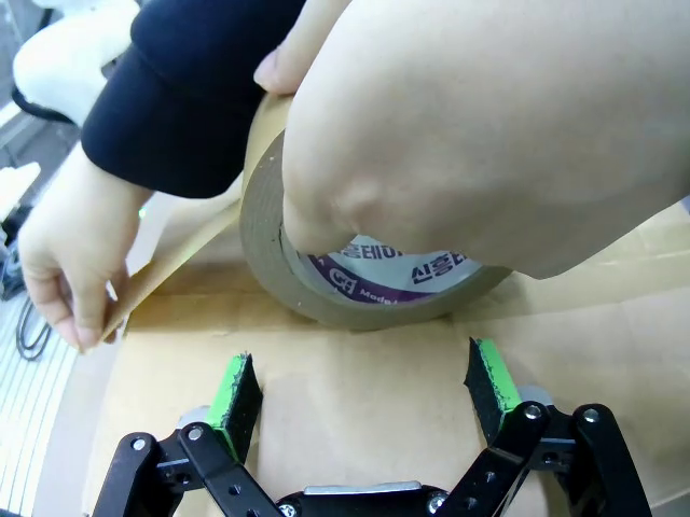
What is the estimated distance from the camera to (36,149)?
256.6cm

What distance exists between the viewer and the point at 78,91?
1.391ft

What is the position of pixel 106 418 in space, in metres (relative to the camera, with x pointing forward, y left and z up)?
(0.257, 0.192, -0.121)

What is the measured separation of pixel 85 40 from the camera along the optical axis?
0.400m

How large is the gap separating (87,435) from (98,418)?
0.061 feet

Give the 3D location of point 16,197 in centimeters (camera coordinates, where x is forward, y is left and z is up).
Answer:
(66.2, 75.7, 16.2)

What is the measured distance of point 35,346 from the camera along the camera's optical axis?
49.4 cm

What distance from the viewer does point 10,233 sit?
2.335ft

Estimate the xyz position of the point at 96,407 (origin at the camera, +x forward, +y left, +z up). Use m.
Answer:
(0.267, 0.208, -0.117)

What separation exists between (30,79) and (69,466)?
476mm

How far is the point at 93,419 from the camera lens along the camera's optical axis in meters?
0.260

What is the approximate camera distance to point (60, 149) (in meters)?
2.752

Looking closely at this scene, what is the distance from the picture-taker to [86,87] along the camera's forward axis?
1.415ft

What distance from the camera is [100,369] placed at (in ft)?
0.960
